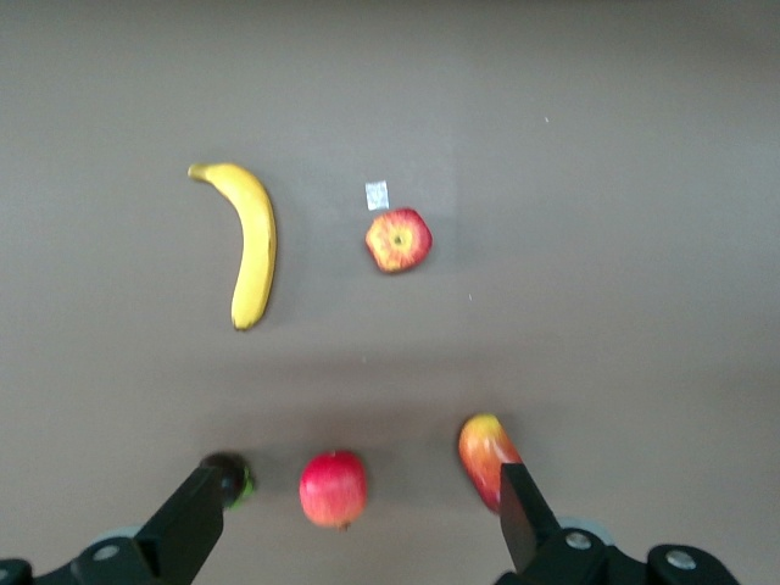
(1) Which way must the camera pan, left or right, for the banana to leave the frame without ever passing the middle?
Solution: right
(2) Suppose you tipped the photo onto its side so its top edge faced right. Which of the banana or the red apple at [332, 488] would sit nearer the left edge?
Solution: the red apple
